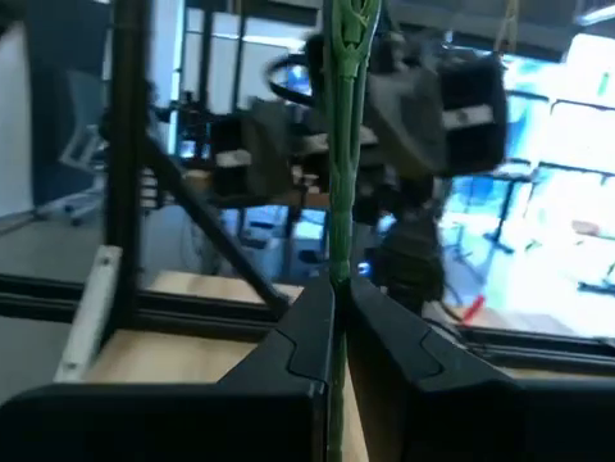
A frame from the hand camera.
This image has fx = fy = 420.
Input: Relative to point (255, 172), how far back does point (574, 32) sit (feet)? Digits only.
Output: 12.2
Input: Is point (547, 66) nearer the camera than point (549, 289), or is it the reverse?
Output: point (549, 289)
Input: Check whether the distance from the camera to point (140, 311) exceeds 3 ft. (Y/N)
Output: N
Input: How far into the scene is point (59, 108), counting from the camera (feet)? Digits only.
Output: 10.4
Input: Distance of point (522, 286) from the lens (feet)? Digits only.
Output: 11.0
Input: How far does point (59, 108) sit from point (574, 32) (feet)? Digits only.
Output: 15.4
